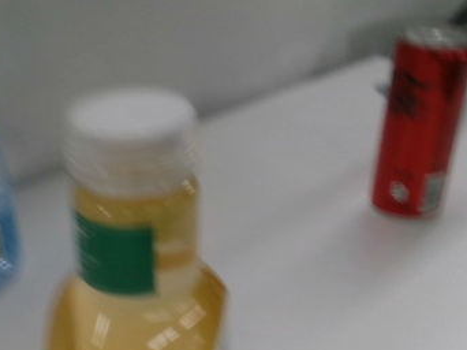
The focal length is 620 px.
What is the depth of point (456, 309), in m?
0.374
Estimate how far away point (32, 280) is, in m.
0.421
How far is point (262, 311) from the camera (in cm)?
37.9
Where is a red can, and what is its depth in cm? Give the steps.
Pixel: (437, 47)
Endpoints: (387, 111), (456, 127)
Size in pixels = √((456 − 387)² + (127 − 111)²) = 71 px
Real size ≈ 4.8 cm
Depth = focal length × real size ÷ size in pixels = 620 × 4.8 ÷ 71 = 41.9 cm
